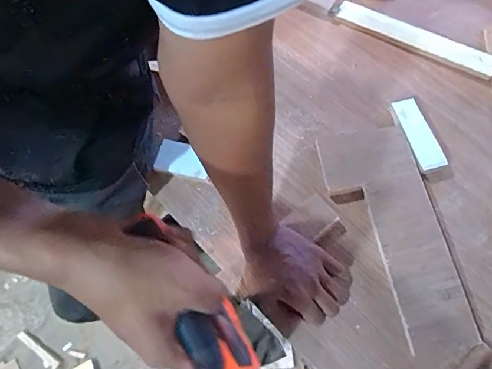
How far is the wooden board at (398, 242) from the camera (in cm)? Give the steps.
Edges: (353, 131), (446, 353)
Real size ≈ 30.9 cm
Size in pixels = √((446 − 353)² + (353 − 131)²) = 241 px
Focal length ≈ 400 px
Distance from the camera = focal length × real size ÷ size in pixels = 400 × 30.9 ÷ 241 = 51.3 cm
